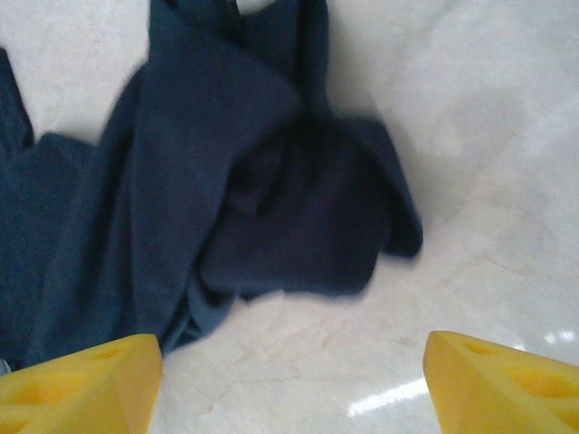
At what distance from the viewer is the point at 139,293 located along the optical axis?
21.0cm

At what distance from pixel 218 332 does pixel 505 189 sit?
21.2 cm

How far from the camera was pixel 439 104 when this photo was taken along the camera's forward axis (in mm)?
165

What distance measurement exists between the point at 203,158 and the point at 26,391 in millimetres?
135

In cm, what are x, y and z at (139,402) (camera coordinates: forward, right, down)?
(8.3, -3.4, 4.3)

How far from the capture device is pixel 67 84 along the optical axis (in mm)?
280

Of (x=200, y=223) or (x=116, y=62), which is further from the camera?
(x=116, y=62)

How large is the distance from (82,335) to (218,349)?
0.10 m

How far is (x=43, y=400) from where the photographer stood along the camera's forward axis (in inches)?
2.82

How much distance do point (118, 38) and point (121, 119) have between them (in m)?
0.06

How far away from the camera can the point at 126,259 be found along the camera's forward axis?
243mm

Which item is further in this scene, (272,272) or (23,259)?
(23,259)

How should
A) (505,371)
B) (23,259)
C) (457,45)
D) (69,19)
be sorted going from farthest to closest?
(23,259) → (69,19) → (457,45) → (505,371)

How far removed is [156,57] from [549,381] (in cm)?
21.1

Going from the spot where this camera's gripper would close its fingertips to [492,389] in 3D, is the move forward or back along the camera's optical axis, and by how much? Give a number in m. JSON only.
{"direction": "back", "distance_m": 0.029}

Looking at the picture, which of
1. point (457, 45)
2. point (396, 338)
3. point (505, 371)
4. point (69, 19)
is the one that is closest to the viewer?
point (505, 371)

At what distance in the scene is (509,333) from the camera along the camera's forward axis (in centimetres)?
17.6

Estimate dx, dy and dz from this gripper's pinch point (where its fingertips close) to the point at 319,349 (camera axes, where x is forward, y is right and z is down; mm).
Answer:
(138, 21, 51)

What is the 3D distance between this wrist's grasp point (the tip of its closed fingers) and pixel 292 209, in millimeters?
94

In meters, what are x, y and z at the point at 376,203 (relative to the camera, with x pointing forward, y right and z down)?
(0.173, 0.045, -0.007)

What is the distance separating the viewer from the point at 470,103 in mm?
159

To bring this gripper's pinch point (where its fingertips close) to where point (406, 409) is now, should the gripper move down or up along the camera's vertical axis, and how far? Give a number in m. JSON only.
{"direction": "down", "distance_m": 0.080}

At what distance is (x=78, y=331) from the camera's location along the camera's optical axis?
251 mm

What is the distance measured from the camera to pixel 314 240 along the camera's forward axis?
0.17 m

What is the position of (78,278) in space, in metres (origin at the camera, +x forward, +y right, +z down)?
(0.247, -0.145, 0.042)

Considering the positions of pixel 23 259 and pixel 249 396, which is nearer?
pixel 249 396

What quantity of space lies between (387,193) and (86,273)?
21.1 cm
